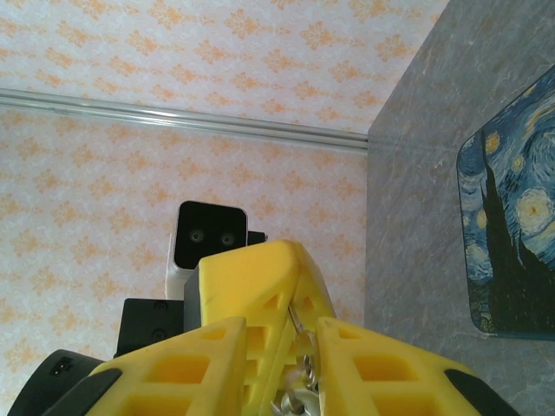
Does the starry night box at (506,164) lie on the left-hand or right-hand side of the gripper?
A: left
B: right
B: right
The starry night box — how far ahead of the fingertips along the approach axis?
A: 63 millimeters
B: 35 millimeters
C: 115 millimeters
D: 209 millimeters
C: 115 millimeters
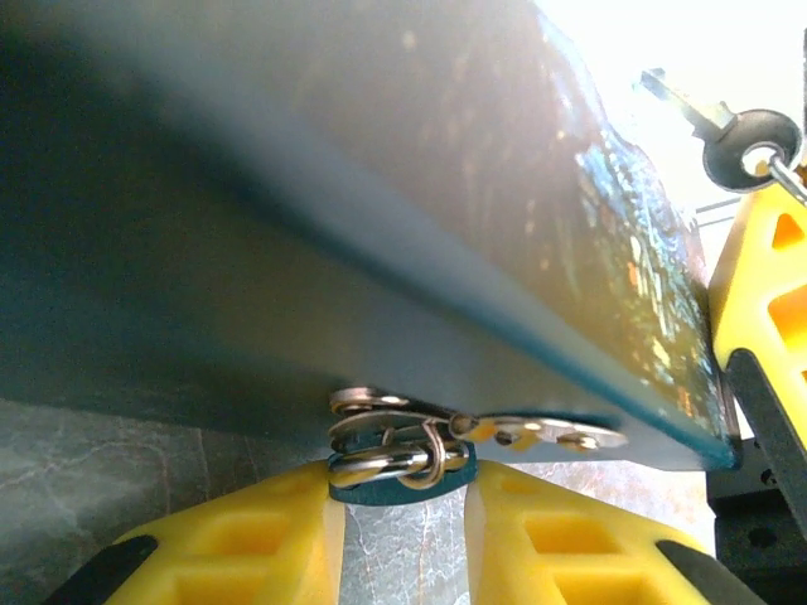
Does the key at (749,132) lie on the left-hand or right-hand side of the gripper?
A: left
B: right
B: right
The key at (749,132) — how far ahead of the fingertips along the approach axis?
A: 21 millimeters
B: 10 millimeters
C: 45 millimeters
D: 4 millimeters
A: 21 millimeters
